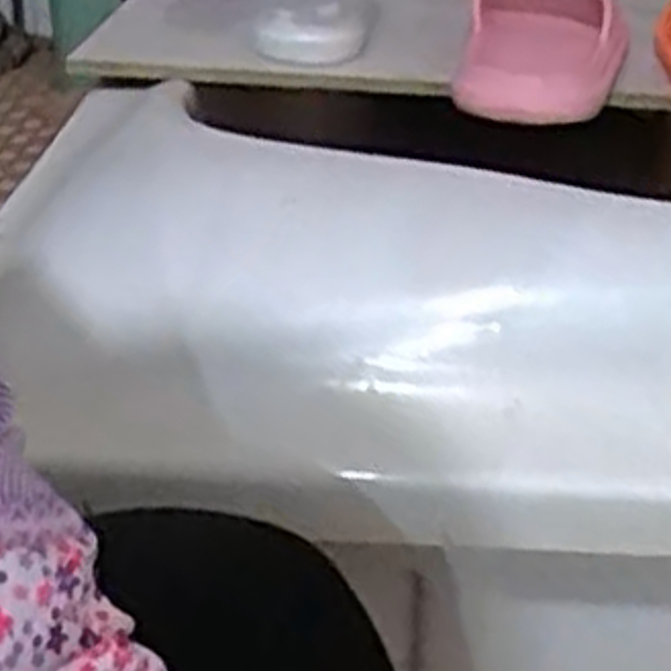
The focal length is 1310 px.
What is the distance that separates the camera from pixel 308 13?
0.782 meters

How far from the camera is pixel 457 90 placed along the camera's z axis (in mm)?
736

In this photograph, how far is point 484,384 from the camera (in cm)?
51.4

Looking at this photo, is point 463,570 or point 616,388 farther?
point 463,570

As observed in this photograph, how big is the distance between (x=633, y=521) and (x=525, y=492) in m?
0.042

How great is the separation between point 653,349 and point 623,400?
0.079ft

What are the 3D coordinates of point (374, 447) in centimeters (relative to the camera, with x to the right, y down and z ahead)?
(1.5, 4.2, 49.8)

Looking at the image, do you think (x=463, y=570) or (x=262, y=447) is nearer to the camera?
(x=262, y=447)

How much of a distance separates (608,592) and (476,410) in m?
0.154

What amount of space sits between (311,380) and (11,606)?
22.3cm

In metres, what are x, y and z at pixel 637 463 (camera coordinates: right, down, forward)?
(0.115, 0.049, 0.499)

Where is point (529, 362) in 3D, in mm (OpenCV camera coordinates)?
(76, 10, 516)

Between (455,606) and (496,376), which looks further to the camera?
(455,606)

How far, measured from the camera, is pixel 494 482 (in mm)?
503

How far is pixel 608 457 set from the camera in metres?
0.502

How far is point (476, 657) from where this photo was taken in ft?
2.141

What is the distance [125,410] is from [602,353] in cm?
19.5

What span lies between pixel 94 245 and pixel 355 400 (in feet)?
0.502

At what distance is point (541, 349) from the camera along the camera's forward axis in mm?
517

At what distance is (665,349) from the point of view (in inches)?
20.01

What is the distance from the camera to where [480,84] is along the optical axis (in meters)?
0.742
